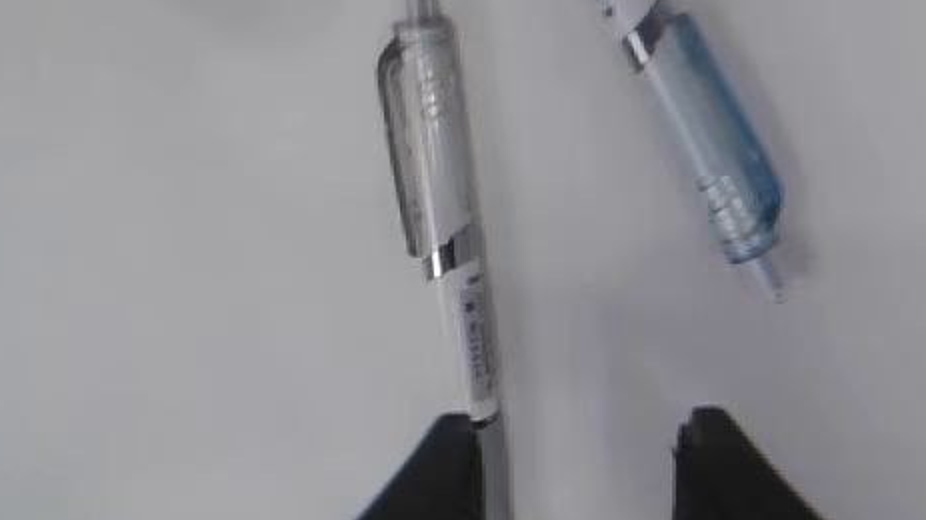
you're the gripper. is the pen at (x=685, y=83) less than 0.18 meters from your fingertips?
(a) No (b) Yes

b

